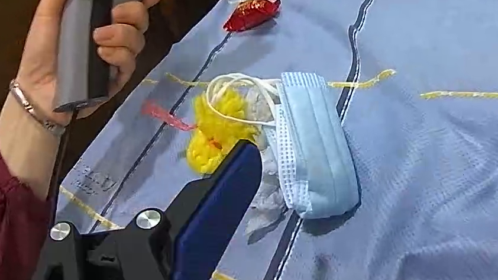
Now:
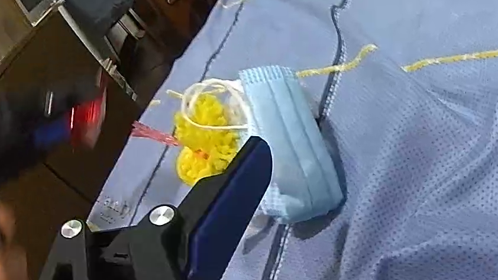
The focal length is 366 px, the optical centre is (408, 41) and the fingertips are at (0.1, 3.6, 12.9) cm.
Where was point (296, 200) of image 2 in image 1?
[322, 198]
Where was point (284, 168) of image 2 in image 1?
[315, 168]
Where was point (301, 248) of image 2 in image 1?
[314, 243]
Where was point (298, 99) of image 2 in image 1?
[330, 106]
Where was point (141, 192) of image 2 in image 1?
[130, 167]
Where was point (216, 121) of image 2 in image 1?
[236, 113]
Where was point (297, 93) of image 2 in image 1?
[329, 102]
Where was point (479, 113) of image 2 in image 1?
[487, 143]
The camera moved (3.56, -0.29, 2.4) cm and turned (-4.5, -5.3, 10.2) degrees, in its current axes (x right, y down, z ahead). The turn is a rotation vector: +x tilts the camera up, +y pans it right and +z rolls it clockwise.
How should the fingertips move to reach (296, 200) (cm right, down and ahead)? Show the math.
In image 1: (322, 198)
Lens distortion: too large to triangulate
Depth by eye ≈ 14.3 cm
Right of the camera ≈ -4.9 cm
Down from the camera ≈ 7.0 cm
From the fingertips = (right, down, depth) - fingertips = (-4.9, 7.0, 14.3) - (0.1, 3.6, 12.9) = (-5.0, 3.4, 1.4) cm
Between the fingers? no
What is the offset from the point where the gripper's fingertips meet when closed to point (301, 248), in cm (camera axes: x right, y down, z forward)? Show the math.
In image 1: (314, 243)
Lens distortion: too large to triangulate
Depth by eye ≈ 14.7 cm
Right of the camera ≈ -5.1 cm
Down from the camera ≈ 9.8 cm
From the fingertips = (right, down, depth) - fingertips = (-5.1, 9.8, 14.7) - (0.1, 3.6, 12.9) = (-5.2, 6.2, 1.8) cm
Between the fingers? no
